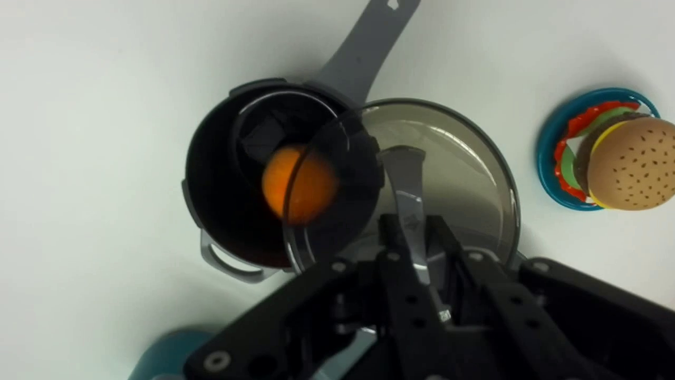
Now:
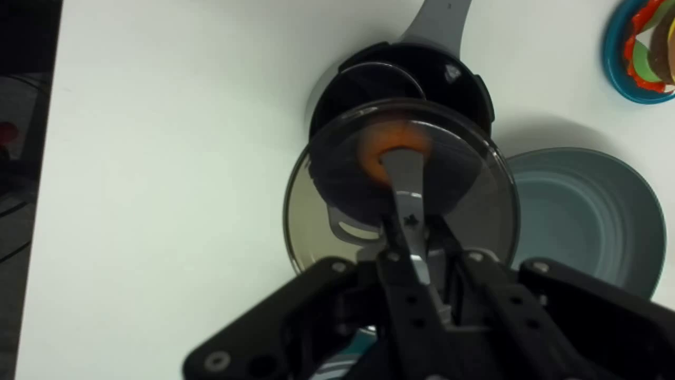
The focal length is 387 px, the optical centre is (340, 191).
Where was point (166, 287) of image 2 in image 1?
[44, 262]
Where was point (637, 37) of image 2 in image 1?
[568, 141]
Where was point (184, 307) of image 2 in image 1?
[58, 287]
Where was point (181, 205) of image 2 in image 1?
[75, 184]
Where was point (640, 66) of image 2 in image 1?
[566, 170]
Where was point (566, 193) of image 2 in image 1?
hidden
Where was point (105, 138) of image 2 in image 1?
[9, 98]
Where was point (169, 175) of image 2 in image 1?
[68, 151]
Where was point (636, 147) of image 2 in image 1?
[555, 246]
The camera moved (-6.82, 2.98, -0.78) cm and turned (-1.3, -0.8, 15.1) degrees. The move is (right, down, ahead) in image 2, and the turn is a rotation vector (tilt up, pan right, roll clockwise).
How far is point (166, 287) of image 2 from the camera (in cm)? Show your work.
Match in image 1: (44, 262)
Lens distortion: small
Without the rotation = (44, 262) rotated by (1.3, 0.8, -15.1) degrees = (81, 325)
Disparity in x = 81 − 166 = -85 px
Pixels from centre = 81 − 340 = -259 px
Depth = (focal length × move right − pixels from centre × move ahead) / disparity = (387 × (-6.82) − (-259) × (-0.78)) / (-85) = (-2639.34 − 202.02) / (-85) = -2841.36 / (-85) = 33.4 cm
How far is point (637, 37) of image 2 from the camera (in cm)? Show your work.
Match in image 1: (568, 141)
Lens distortion: small
Without the rotation = (568, 141) rotated by (1.3, 0.8, -15.1) degrees = (554, 72)
Disparity in x = 554 − 637 = -83 px
Pixels from centre = 554 − 340 = 214 px
Depth = (focal length × move right − pixels from centre × move ahead) / disparity = (387 × (-6.82) − 214 × (-0.78)) / (-83) = (-2639.34 − (-166.92)) / (-83) = -2472.42 / (-83) = 29.8 cm
